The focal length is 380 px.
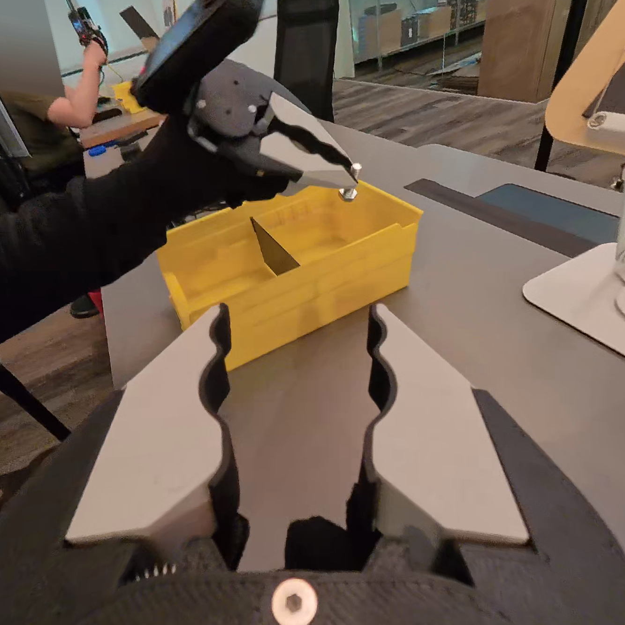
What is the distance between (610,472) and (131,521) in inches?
13.91

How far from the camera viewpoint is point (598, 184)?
199.7 centimetres

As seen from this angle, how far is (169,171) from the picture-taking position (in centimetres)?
33.8

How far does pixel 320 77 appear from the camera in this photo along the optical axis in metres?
1.548

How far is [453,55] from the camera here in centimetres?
476.7

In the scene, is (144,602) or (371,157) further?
(371,157)

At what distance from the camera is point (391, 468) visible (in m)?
0.071

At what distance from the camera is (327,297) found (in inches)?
17.51

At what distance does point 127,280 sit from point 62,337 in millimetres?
1489

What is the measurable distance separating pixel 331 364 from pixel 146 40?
46.11 inches

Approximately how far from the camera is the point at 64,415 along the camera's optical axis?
4.613 ft

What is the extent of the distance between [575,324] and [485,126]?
2.994m

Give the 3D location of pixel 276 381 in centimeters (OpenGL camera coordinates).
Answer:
(-4.1, -7.9, -41.4)

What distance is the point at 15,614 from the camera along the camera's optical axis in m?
0.047

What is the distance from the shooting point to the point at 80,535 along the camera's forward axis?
5.7 cm

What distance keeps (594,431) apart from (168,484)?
1.194 feet

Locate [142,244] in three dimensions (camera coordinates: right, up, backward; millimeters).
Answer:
(-167, 65, -373)

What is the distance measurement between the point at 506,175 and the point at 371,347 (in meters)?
0.698

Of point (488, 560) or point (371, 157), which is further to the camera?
point (371, 157)

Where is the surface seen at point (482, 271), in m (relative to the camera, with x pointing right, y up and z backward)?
(0.219, 0.050, -0.504)
